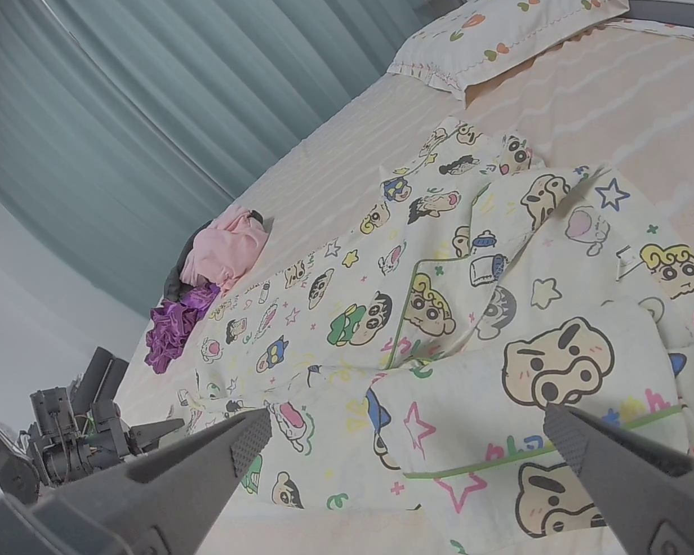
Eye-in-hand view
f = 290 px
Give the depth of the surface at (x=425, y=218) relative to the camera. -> It's about 27.4 cm away.
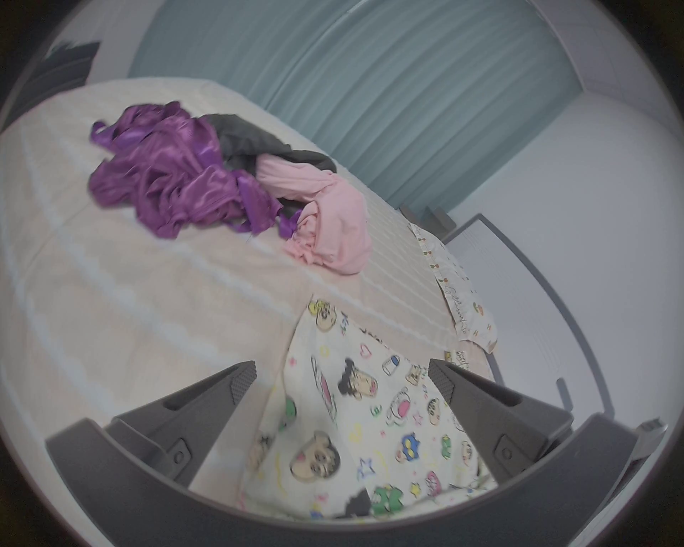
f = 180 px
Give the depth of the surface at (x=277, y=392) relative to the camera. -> It's about 14.8 cm away.
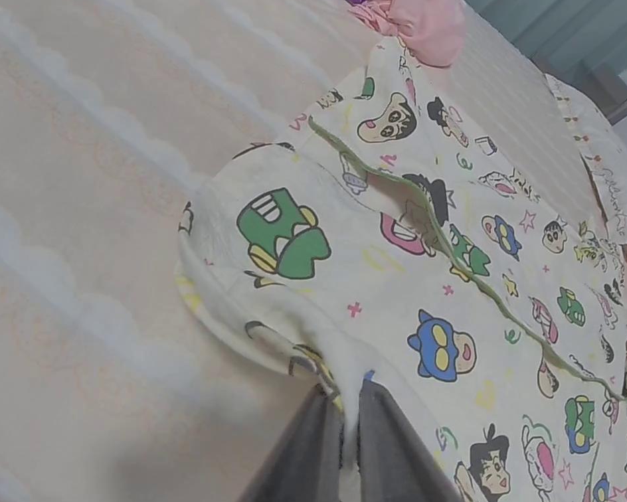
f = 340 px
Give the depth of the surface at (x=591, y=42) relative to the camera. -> It's about 110.8 cm away.
